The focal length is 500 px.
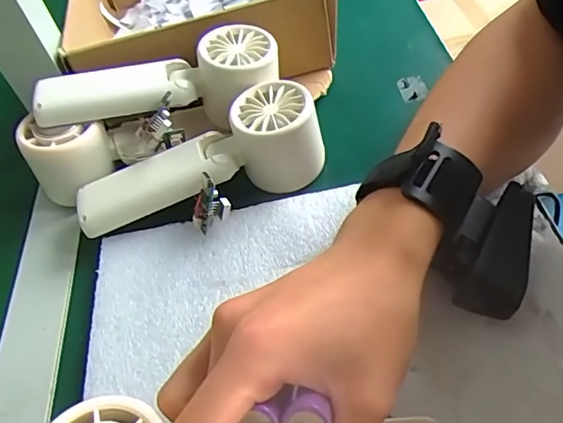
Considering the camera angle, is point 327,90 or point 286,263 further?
point 327,90

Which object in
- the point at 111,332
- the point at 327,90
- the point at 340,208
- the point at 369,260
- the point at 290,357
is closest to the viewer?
the point at 290,357

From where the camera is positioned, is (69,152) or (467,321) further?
(69,152)

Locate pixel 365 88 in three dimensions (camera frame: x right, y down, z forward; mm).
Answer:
(67, -98, 402)

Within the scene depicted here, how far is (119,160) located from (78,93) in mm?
54

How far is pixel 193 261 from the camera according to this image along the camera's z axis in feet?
1.018

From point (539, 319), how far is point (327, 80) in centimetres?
23.9

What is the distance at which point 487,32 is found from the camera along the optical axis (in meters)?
0.332

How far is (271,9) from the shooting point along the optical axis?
37.3cm

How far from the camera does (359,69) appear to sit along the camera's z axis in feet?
1.354

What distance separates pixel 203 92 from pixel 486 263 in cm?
21.7

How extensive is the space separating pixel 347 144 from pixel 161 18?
0.252 metres

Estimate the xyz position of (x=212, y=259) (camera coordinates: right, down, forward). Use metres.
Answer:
(-0.042, 0.029, 0.308)

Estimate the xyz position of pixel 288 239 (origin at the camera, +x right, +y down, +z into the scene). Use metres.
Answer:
(0.004, 0.017, 0.306)

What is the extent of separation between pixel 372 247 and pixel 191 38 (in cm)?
23.3

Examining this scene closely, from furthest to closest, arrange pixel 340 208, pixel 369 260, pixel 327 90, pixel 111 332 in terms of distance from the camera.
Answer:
pixel 327 90 > pixel 340 208 > pixel 111 332 > pixel 369 260

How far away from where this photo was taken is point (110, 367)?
0.273 metres

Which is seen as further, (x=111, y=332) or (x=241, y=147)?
(x=241, y=147)

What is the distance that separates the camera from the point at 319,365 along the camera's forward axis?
0.184 m

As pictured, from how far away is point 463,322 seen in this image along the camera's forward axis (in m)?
0.258

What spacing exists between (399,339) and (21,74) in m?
0.331

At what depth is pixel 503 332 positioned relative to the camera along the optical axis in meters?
0.252

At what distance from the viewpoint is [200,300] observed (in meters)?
0.293
